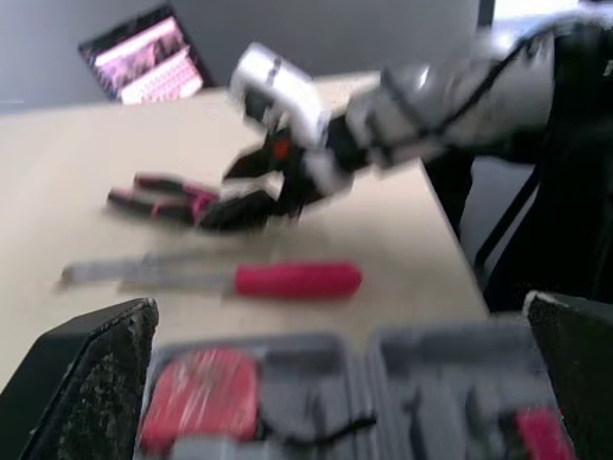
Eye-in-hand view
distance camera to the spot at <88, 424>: 6.8 cm
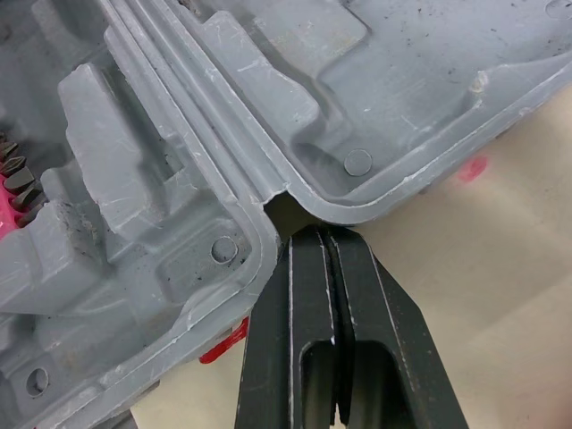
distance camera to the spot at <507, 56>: 9.4 cm
